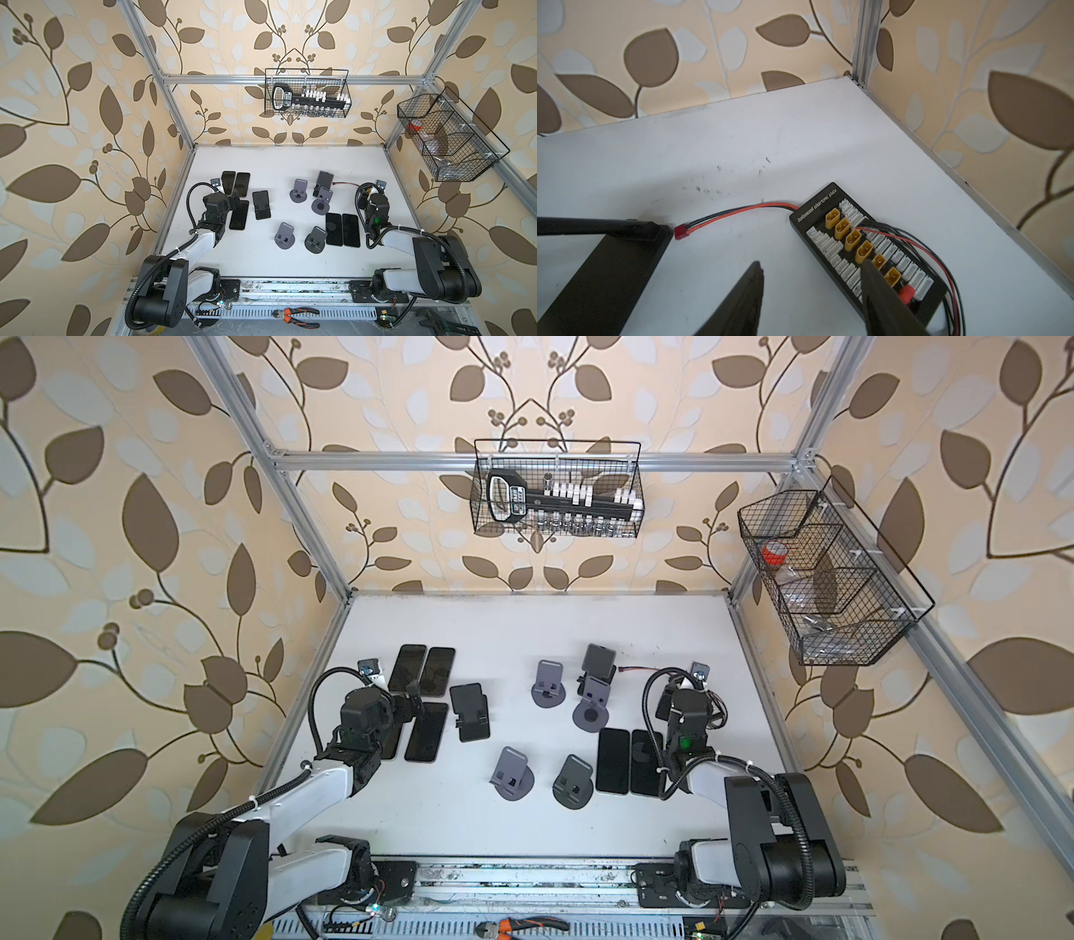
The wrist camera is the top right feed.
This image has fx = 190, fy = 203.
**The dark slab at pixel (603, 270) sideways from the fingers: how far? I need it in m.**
0.207 m to the left

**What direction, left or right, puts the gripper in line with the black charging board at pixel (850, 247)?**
right

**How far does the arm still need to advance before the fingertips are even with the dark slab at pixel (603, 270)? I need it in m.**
0.060 m

